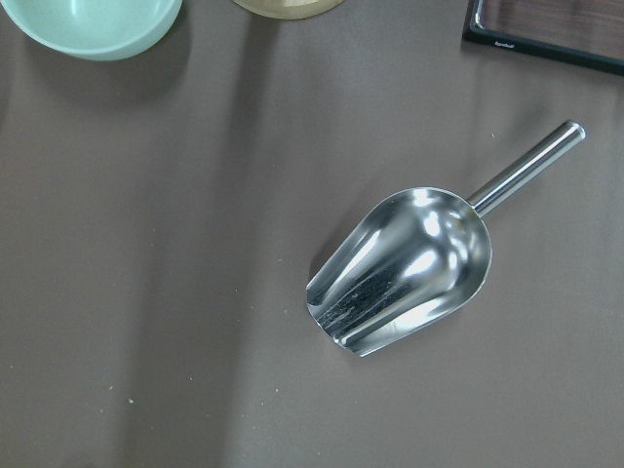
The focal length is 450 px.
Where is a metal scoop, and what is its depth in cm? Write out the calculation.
Pixel: (406, 268)
Edges: (429, 187), (481, 287)
Span in pixels = √((481 − 429)² + (287 − 187)²) = 113 px
Physical span ≈ 8.2 cm
Depth = focal length × physical span / span in pixels = 450 × 8.2 / 113 = 32.7 cm
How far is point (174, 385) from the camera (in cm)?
36.3
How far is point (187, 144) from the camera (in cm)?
36.7
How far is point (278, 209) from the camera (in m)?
0.368
